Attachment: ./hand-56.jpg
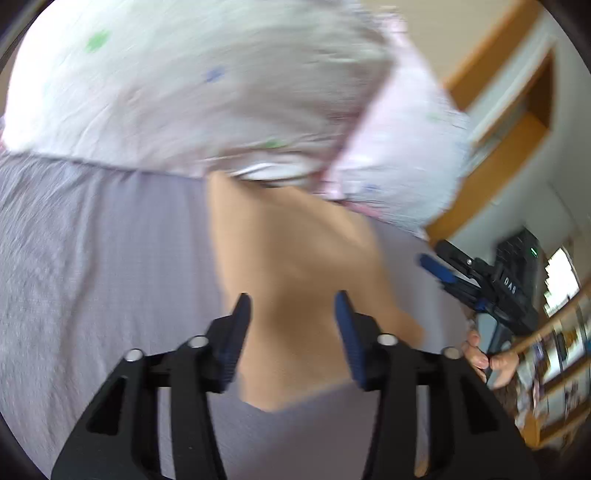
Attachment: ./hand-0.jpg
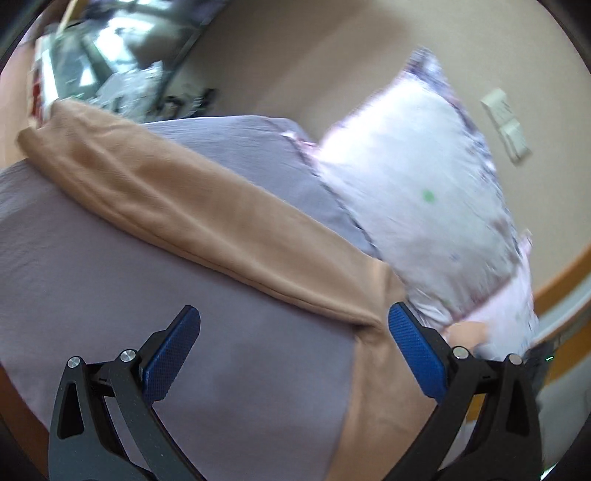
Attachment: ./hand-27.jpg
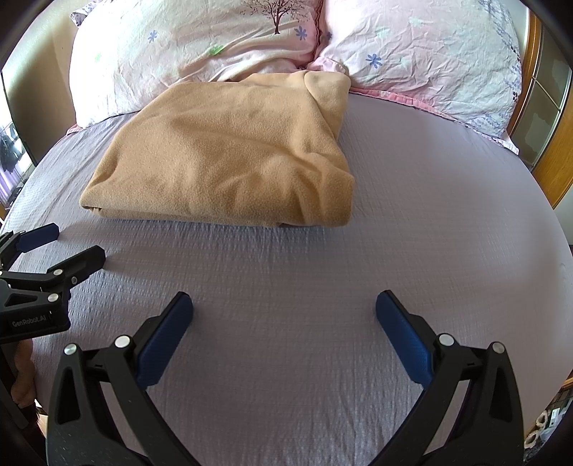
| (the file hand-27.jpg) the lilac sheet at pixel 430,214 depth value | 16.8 centimetres |
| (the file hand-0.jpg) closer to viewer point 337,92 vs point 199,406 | Point 199,406 |
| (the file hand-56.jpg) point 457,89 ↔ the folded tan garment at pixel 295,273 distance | 68.7 centimetres |
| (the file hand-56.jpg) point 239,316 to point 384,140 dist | 37.7 centimetres |
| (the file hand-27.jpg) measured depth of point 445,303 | 12.6 centimetres |
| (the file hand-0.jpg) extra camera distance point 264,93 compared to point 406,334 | 44.0 centimetres |
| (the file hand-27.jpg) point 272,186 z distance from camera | 12.1 centimetres |
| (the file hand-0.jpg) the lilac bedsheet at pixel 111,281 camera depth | 9.6 centimetres |
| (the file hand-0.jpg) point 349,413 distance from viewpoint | 16.4 centimetres |
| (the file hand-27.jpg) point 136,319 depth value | 11.9 centimetres |
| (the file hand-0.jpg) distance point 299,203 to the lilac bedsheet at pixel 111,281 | 23.2 centimetres |
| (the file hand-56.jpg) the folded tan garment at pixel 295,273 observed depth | 21.6 centimetres |
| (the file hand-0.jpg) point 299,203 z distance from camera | 28.8 centimetres |
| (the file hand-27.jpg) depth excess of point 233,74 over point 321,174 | 13.4 centimetres |
